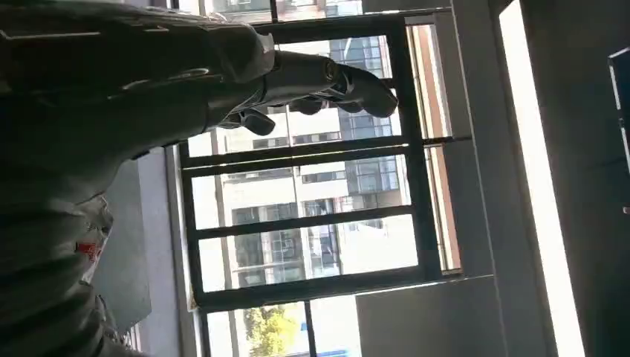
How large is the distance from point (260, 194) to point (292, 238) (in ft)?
1.012

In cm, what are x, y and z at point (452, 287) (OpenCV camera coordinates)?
(73.8, 59.9, 176.8)

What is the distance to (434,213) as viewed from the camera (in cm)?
181.9

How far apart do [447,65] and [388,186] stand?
79.7 cm

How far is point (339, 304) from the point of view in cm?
181.9

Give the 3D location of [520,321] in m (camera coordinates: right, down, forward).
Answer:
(1.064, 0.753, 1.676)

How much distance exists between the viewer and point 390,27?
1.890 meters

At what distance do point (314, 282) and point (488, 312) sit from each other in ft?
3.214

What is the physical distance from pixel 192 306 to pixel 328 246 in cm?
81.2

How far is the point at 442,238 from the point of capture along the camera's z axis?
5.928ft

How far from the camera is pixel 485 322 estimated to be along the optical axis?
5.724ft

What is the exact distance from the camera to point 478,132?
1774 millimetres

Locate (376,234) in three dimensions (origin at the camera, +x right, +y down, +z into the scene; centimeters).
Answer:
(31.7, 30.9, 181.2)

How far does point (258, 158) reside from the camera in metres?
1.833

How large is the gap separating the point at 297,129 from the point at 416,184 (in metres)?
0.749

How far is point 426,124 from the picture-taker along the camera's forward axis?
6.111ft

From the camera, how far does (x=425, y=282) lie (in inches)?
69.49

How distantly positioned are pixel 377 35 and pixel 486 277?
1.533 metres
